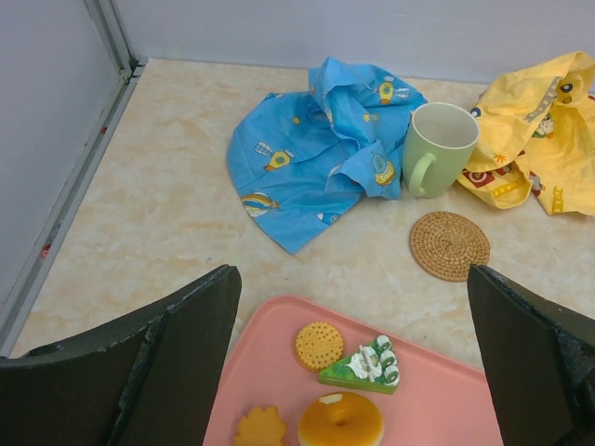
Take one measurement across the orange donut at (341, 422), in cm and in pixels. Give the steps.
Physical span ≈ 6.5 cm
Opposite edges: (301, 419), (381, 419)
Span in pixels = 381 - 301 = 80 px
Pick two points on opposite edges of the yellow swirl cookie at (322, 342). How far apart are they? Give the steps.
Physical span ≈ 4.6 cm
Opposite edges: (298, 357), (340, 333)
Span in pixels = √((340 - 298)² + (357 - 333)²) = 48 px
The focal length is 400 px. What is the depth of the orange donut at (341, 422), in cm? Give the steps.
Distance from the camera = focal length × physical span / span in pixels = 400 × 6.5 / 80 = 32.5 cm
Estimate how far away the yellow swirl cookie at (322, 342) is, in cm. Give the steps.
Distance from the camera = focal length × physical span / span in pixels = 400 × 4.6 / 48 = 38.3 cm
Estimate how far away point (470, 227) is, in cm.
50.6
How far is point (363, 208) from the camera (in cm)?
51.1
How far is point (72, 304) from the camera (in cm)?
39.9
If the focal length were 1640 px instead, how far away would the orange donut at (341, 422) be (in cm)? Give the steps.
Distance from the camera = focal length × physical span / span in pixels = 1640 × 6.5 / 80 = 133.2 cm
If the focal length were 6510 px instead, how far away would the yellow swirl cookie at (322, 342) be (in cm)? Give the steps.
Distance from the camera = focal length × physical span / span in pixels = 6510 × 4.6 / 48 = 623.9 cm
